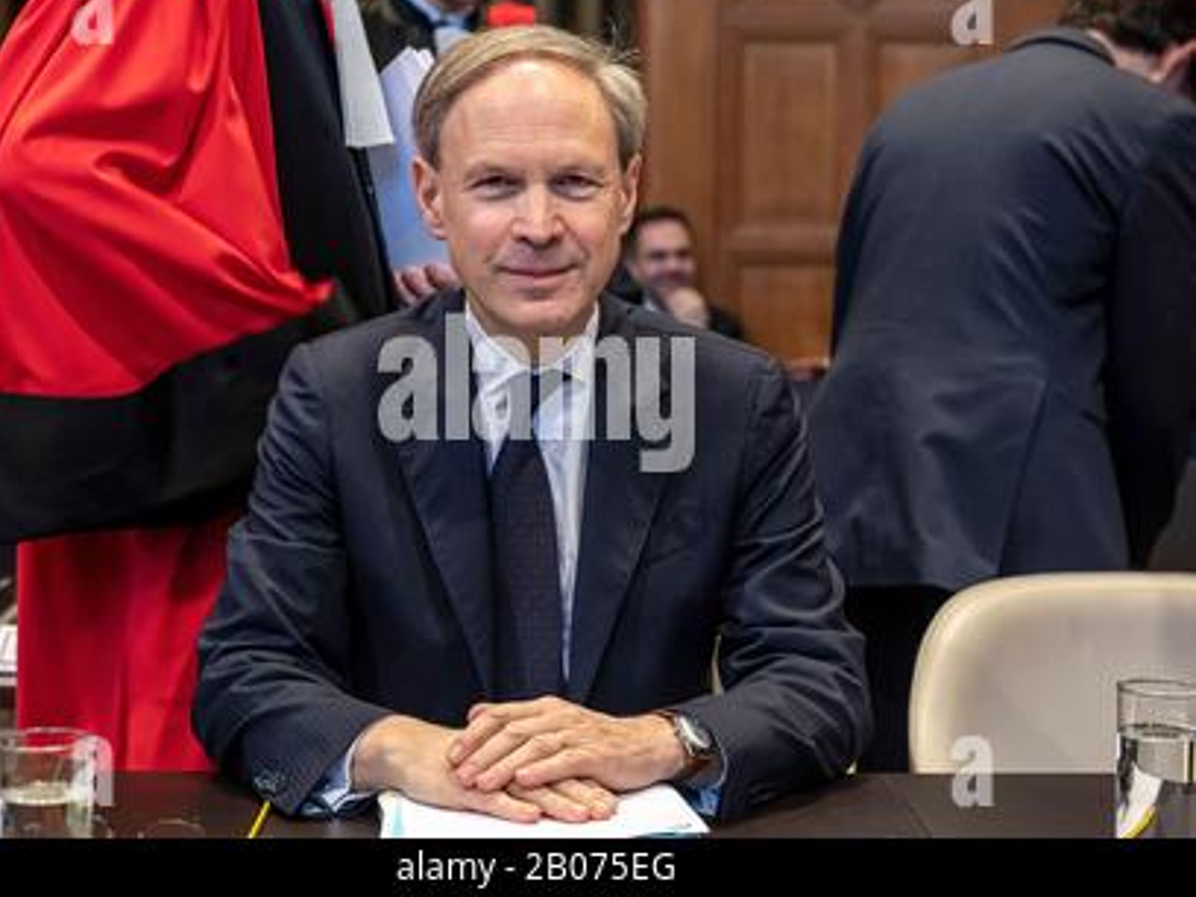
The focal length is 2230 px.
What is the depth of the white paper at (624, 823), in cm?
162.7
